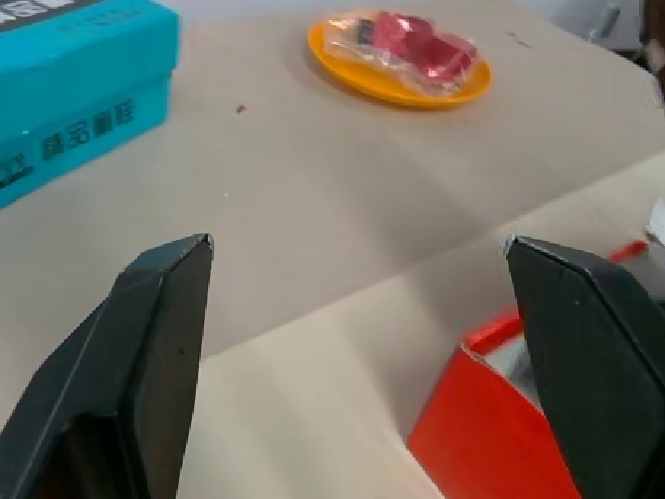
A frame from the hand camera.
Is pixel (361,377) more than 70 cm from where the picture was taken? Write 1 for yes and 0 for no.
0

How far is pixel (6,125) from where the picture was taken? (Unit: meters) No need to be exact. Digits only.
0.31

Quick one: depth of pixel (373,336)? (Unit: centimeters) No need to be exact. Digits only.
33

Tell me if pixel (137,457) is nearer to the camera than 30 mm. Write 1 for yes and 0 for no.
0

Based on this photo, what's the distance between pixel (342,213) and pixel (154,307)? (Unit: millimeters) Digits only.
340

